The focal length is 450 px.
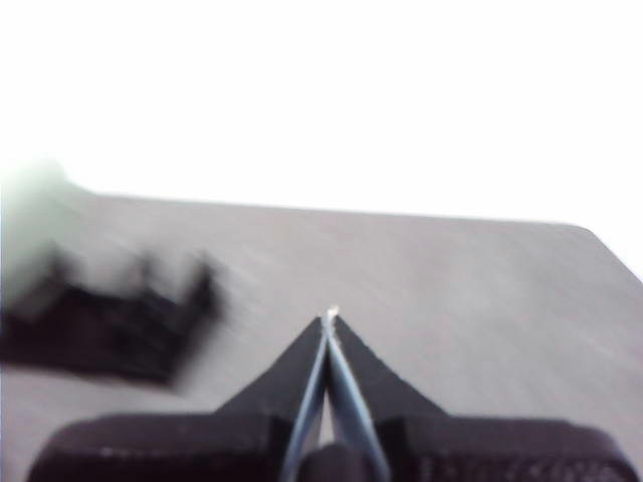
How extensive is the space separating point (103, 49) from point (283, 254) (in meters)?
0.437

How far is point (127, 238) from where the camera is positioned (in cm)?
65.0

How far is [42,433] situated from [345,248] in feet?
1.352

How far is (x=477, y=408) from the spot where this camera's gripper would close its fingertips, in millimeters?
333

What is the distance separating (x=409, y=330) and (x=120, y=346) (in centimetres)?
29.4

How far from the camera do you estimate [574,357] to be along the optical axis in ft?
1.559

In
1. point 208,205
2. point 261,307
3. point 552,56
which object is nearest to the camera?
point 261,307

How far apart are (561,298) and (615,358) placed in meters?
0.105

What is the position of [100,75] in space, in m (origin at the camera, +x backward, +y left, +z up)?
(-0.730, 0.366, 0.263)

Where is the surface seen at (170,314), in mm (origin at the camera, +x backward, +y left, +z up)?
(-457, 160, -76)

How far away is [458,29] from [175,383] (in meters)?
0.580

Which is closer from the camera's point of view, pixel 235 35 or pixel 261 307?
pixel 261 307

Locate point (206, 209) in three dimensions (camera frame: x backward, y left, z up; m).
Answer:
(-0.751, 0.204, 0.050)

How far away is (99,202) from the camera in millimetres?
756

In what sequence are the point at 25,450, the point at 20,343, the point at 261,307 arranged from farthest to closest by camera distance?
1. the point at 261,307
2. the point at 20,343
3. the point at 25,450

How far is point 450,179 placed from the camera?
738mm

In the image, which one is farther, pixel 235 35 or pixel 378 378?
pixel 235 35

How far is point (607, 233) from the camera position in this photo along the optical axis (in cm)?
75.0

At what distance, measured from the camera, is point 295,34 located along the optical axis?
0.668 meters

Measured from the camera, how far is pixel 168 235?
26.18 inches

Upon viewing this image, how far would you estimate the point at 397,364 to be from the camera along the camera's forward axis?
45.5cm

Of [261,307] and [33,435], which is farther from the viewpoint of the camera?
[261,307]

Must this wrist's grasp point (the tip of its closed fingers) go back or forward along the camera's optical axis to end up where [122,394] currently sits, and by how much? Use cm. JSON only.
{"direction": "forward", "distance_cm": 27.0}

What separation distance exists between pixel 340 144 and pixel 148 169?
1.114ft

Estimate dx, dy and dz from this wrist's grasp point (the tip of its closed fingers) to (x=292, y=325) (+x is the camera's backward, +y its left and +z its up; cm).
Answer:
(-36.6, 4.0, -7.0)

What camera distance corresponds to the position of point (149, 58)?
0.709 m

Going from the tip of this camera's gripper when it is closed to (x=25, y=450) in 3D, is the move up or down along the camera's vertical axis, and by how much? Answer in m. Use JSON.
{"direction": "down", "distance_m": 0.138}
